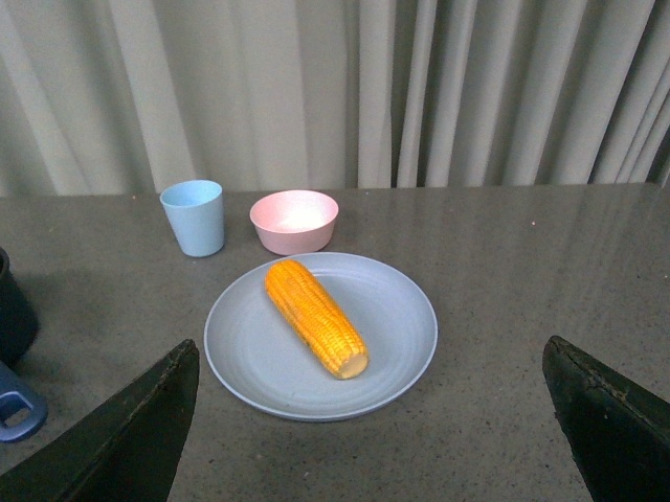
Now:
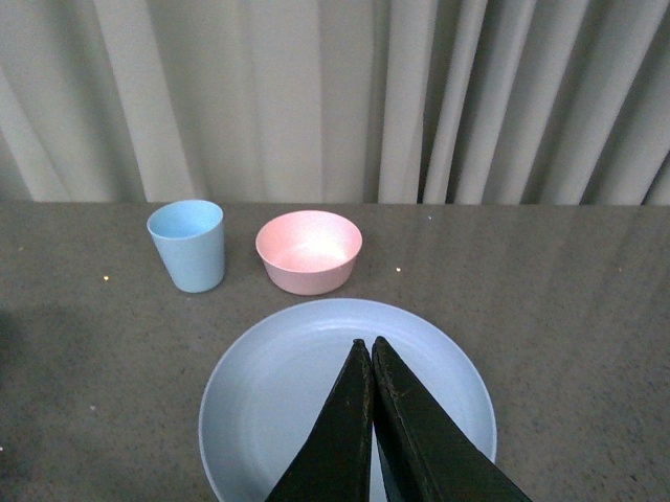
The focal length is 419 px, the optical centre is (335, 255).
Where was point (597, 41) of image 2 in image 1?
[533, 43]
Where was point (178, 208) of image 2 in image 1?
[184, 187]
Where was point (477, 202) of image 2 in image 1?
[444, 184]
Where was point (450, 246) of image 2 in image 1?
[417, 218]
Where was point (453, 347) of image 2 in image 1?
[409, 283]
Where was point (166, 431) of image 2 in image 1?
hidden
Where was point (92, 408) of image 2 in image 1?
[118, 337]
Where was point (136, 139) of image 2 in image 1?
[147, 137]
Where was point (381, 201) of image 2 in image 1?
[360, 186]
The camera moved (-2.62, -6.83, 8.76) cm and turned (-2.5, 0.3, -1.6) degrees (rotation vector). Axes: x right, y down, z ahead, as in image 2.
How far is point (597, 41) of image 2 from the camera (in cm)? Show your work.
Same point in image 1: (533, 43)
Lens distortion: small
With the camera's turn undone = (533, 43) rotated by (2.5, -0.3, 1.6) degrees = (541, 26)
Parallax in x = 541 − 597 = -56 px
Pixels from centre = 541 − 335 = 206 px
Depth = (focal length × move right − pixels from centre × move ahead) ÷ parallax = (419 × (-2.62) − 206 × 8.76) ÷ (-56) = (-1097.78 − 1804.56) ÷ (-56) = -2902.34 ÷ (-56) = 51.8 cm
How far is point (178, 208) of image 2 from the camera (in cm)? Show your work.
Same point in image 1: (184, 187)
Lens distortion: small
With the camera's turn undone = (184, 187) rotated by (2.5, -0.3, 1.6) degrees = (182, 164)
Parallax in y = 164 − 208 = -44 px
Pixels from centre = 164 − 255 = -91 px
Depth = (focal length × move down − pixels from centre × move ahead) ÷ parallax = (419 × (-6.83) − (-91) × 8.76) ÷ (-44) = (-2861.77 − (-797.16)) ÷ (-44) = -2064.61 ÷ (-44) = 46.9 cm
